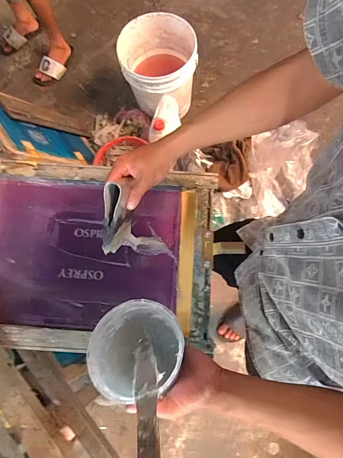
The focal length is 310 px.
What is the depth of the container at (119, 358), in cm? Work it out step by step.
Edges: (132, 299), (132, 404)
True size: about 15.2 cm
Size in pixels = 404 - 299 = 105 px
Distance from the camera = focal length * true size / size in pixels = 310 * 15.2 / 105 = 44.9 cm
